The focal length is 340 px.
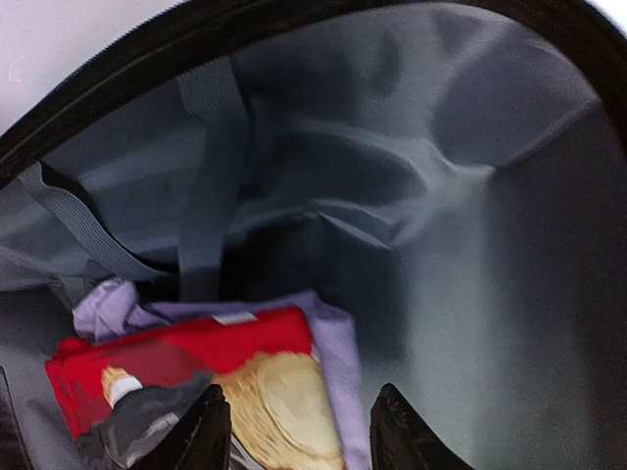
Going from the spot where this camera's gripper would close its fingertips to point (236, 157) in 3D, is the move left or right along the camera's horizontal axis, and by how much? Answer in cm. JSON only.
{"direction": "left", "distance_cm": 2.7}

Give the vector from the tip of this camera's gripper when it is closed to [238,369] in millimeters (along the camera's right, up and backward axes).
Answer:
(-27, -5, -36)

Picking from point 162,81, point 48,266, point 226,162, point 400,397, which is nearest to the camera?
point 400,397

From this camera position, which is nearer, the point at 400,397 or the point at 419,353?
the point at 400,397

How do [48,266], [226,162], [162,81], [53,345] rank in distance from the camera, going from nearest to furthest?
[162,81] < [226,162] < [48,266] < [53,345]

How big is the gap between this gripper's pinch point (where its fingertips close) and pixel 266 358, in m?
0.033

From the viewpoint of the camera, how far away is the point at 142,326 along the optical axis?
0.168 m

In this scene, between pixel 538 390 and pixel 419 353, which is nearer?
pixel 538 390

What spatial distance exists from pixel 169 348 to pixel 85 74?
126mm

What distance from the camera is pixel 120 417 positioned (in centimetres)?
15.4

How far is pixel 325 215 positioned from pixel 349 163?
0.086 feet

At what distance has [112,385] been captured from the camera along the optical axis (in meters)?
0.154

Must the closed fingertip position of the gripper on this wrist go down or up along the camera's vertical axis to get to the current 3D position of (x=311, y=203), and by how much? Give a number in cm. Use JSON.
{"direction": "up", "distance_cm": 6.4}

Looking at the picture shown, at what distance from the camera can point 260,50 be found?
99 millimetres

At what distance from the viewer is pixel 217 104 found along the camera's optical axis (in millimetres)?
116

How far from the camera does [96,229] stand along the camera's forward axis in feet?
0.497

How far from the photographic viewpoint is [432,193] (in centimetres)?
15.4

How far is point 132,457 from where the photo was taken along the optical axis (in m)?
0.152

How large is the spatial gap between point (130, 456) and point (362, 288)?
0.173 m

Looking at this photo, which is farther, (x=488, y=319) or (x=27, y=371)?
(x=27, y=371)

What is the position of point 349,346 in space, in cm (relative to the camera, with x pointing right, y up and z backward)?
(1.8, -4.8, -13.3)

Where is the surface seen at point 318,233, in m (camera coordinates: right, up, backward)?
(0.006, -0.002, -0.153)

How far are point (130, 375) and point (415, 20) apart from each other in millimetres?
203

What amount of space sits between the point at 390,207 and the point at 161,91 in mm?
112

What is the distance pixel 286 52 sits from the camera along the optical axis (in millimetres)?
101

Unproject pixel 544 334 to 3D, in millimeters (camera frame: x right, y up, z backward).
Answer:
(100, -44, -110)

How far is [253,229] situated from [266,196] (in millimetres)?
16
